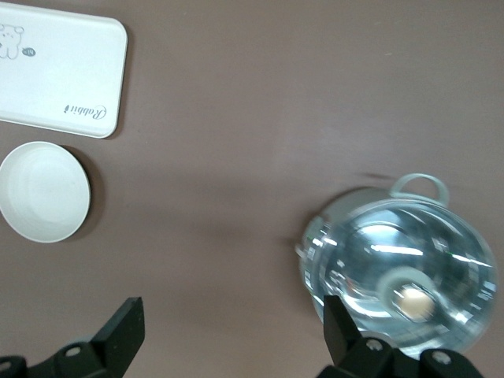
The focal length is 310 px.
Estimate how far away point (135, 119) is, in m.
0.575
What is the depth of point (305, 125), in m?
0.540
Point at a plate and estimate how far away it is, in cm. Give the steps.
Position in the image: (43, 192)
Opposite edges: (45, 142), (45, 242)
Size in pixels = 242 - 142 = 100 px
Actual size ≈ 20.0 cm
Distance from the camera = focal length * actual size / size in pixels = 310 * 20.0 / 100 = 62.0 cm
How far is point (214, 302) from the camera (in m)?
0.594
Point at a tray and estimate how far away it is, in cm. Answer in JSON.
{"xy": [59, 75], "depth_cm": 58.1}
